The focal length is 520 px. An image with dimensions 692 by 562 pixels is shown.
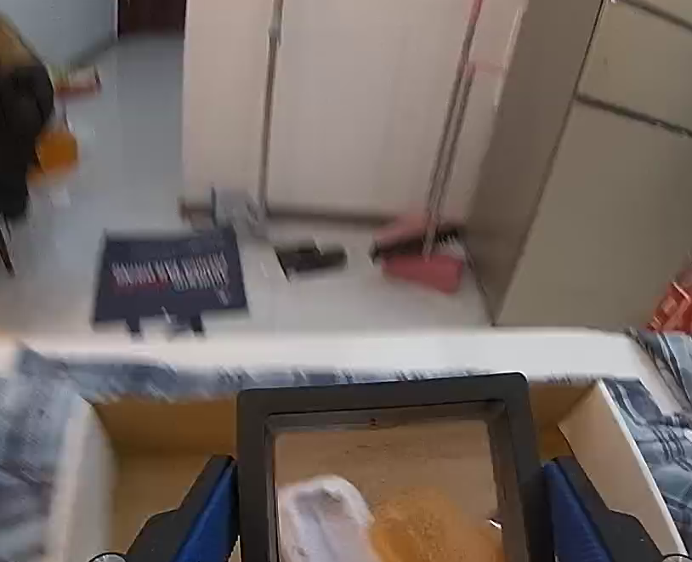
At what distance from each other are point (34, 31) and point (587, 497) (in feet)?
10.751

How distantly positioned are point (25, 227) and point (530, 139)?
1615mm

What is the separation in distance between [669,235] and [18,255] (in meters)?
1.944

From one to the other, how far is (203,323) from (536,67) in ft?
3.560

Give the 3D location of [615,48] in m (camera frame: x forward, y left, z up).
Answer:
(0.918, -0.552, 0.507)

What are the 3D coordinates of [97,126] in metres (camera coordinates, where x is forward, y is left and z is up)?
(2.252, 1.208, 0.761)

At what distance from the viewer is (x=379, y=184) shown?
1643mm

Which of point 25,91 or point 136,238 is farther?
point 136,238

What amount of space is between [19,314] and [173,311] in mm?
470

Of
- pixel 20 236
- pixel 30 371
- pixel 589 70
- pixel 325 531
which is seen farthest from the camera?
pixel 20 236

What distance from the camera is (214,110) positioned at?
147.1 centimetres

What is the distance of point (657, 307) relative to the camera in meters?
1.383

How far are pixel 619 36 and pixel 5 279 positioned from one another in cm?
174.1

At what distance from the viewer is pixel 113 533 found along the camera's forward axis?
186mm

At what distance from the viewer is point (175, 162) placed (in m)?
2.002

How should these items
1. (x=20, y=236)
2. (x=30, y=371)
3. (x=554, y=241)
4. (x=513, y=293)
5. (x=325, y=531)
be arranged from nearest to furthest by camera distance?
(x=325, y=531)
(x=30, y=371)
(x=554, y=241)
(x=513, y=293)
(x=20, y=236)

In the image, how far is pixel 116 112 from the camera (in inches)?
94.01

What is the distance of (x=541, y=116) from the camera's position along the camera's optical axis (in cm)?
117.4

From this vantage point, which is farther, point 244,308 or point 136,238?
point 136,238

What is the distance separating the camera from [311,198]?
167.1 centimetres

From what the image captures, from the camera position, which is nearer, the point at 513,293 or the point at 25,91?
the point at 25,91

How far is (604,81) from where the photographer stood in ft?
3.179

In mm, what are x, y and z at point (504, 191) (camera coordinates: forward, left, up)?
(1394, -436, 253)
